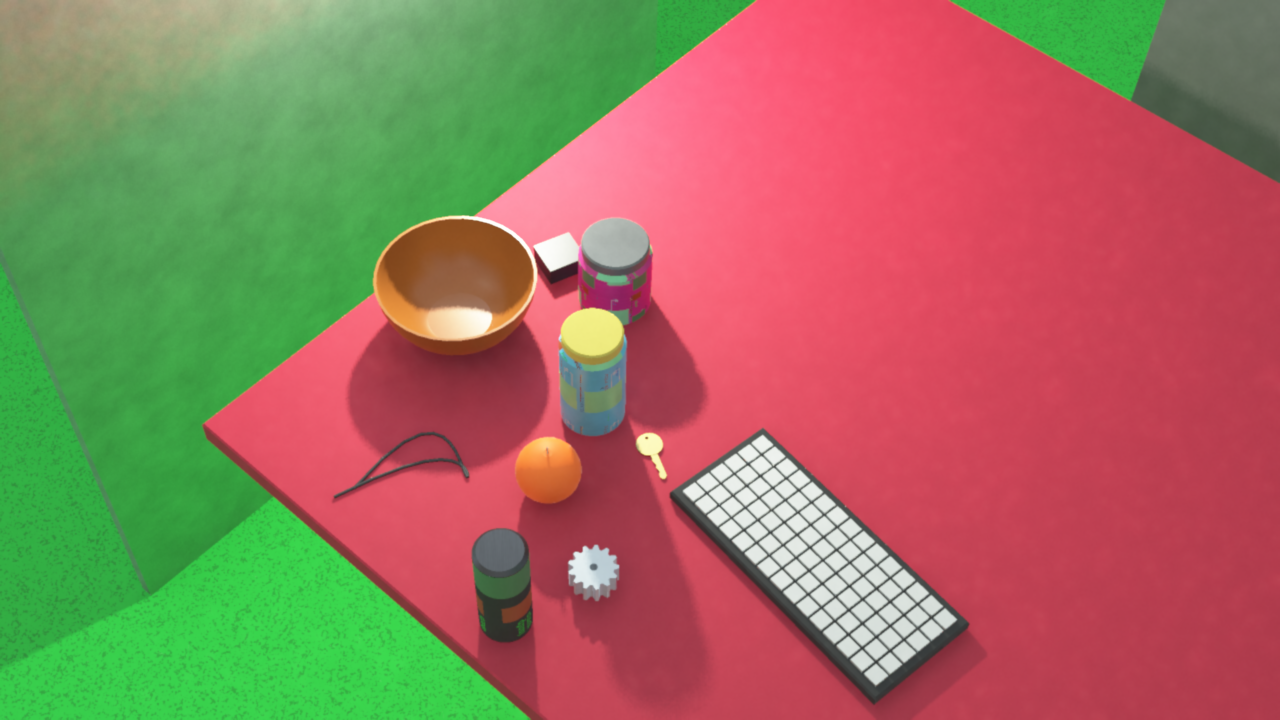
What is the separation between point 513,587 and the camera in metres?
1.530

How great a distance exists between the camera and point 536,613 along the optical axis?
1.635 m

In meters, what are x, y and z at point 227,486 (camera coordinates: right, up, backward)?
(-0.616, -0.189, -2.477)

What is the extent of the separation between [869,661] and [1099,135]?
0.812m

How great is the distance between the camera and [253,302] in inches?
89.50

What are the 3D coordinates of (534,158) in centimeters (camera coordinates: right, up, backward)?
(-16.7, 32.0, -263.2)

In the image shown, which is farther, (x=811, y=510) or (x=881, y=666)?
(x=811, y=510)

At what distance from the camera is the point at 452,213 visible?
2537 mm

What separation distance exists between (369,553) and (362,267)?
32.98 inches

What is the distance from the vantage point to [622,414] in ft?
5.784

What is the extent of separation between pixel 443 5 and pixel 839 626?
41.88 inches

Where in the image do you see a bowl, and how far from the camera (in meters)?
(455, 284), 1.879 meters

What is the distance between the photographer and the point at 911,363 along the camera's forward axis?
1.833 m

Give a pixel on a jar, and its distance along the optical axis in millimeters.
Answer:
[592, 372], 1669 millimeters

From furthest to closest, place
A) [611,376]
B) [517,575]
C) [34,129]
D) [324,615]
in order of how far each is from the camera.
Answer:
1. [324,615]
2. [34,129]
3. [611,376]
4. [517,575]

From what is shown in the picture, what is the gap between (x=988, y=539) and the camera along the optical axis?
1.697 meters

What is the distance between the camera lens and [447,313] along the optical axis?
6.093 feet

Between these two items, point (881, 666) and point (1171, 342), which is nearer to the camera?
point (881, 666)

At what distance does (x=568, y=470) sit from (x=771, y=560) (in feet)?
0.731
